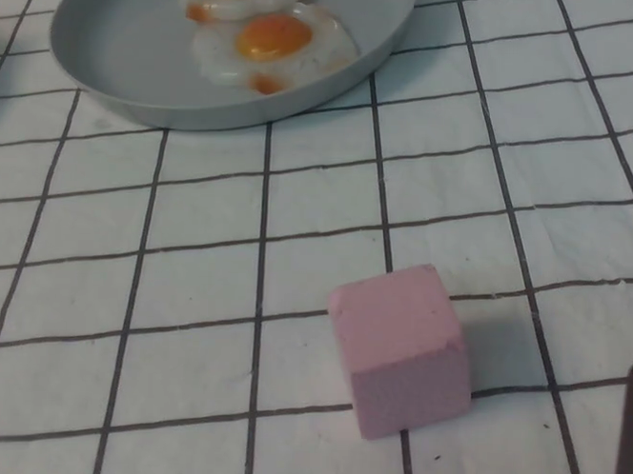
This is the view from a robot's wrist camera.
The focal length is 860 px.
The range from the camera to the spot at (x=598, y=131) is 0.356 metres.
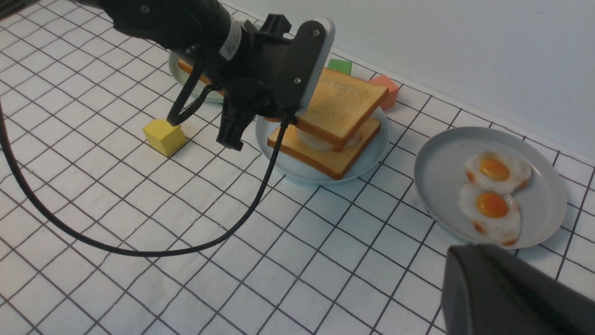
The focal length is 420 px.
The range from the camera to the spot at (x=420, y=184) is 0.552 metres.
